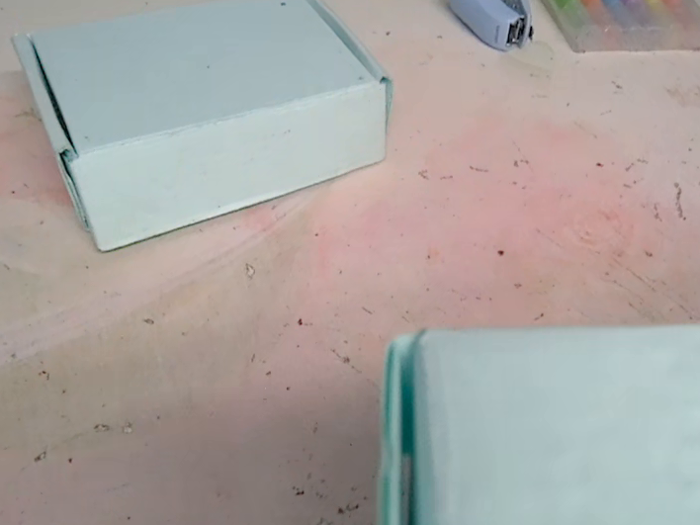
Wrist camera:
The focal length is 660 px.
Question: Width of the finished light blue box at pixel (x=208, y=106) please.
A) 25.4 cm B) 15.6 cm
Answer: B)

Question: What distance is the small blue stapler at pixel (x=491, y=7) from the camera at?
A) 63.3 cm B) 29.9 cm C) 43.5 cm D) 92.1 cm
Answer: C)

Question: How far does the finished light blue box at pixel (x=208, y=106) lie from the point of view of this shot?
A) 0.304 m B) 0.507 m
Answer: A)

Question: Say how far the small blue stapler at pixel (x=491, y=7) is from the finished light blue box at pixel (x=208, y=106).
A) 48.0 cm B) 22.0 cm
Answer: B)

